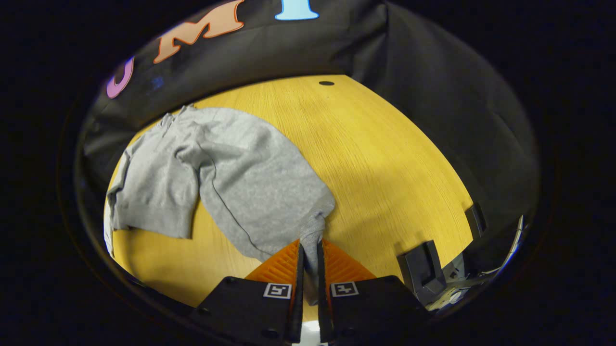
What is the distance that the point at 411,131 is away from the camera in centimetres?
29.0

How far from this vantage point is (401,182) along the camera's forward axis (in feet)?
0.69

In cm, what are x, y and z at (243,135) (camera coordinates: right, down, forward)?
(-12.2, -8.7, 26.2)

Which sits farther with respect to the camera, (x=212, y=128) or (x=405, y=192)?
(x=212, y=128)

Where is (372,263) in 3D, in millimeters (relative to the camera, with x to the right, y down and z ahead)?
(77, 118, 147)

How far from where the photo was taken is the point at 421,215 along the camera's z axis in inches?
6.97

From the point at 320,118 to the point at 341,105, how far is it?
91 millimetres

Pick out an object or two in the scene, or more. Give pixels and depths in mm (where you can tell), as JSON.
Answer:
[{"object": "dark block-shaped holder", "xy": [423, 269]}, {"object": "grey sweatshirt", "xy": [192, 158], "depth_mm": 193}, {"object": "yellow wooden table", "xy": [385, 158], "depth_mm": 242}]

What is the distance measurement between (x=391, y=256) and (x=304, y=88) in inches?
21.91

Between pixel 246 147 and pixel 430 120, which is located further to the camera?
pixel 430 120

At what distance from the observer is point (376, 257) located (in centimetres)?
15.1

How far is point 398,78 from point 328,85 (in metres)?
0.41

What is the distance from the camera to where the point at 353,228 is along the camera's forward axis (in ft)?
0.58

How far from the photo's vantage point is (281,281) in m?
0.07

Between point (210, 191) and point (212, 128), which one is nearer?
point (210, 191)

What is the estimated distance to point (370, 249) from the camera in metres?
0.16

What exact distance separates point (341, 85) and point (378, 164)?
41.3 centimetres

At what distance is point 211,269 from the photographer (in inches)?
5.48
